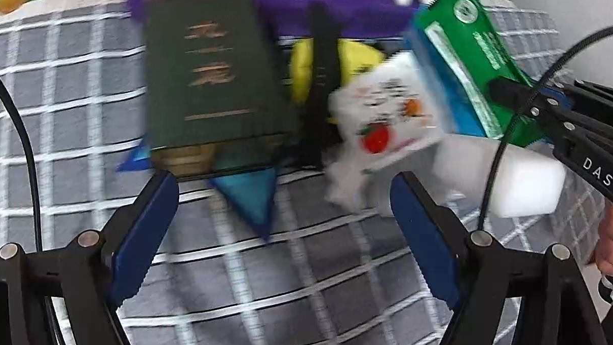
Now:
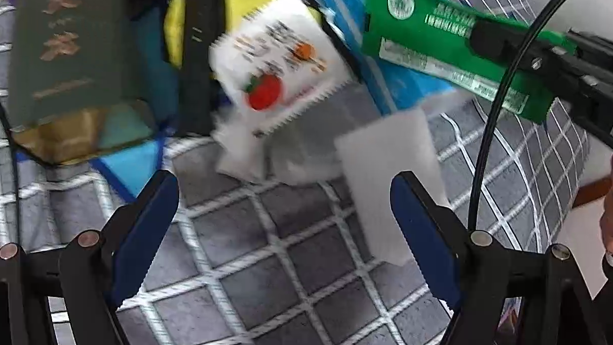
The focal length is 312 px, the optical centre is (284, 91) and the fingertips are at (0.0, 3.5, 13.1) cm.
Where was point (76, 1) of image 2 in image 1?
[221, 31]
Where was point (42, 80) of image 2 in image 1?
[193, 104]
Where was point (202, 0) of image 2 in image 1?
[327, 49]
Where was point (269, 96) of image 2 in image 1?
[382, 141]
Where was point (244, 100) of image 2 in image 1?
[359, 143]
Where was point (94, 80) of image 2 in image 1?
[251, 114]
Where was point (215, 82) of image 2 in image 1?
[331, 125]
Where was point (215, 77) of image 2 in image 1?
[332, 120]
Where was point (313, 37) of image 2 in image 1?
[421, 95]
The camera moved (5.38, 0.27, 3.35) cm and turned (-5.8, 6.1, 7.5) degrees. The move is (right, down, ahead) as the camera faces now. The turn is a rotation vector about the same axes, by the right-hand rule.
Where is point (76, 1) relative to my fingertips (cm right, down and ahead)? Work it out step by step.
Match in image 1: (221, 31)
Lens distortion: too large to triangulate
Estimated depth ≈ 14.2 cm
Right of the camera ≈ -11.7 cm
Down from the camera ≈ -5.1 cm
Offset = (right, down, depth) − fingertips = (-11.7, -5.1, 14.2) − (0.0, 3.5, 13.1) = (-11.7, -8.6, 1.1) cm
Between the fingers? no
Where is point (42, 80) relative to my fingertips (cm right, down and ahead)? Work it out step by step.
Match in image 1: (193, 104)
Lens distortion: too large to triangulate
Estimated depth ≈ 11.7 cm
Right of the camera ≈ -11.7 cm
Down from the camera ≈ -0.6 cm
Offset = (right, down, depth) − fingertips = (-11.7, -0.6, 11.7) − (0.0, 3.5, 13.1) = (-11.7, -4.1, -1.4) cm
Between the fingers? no
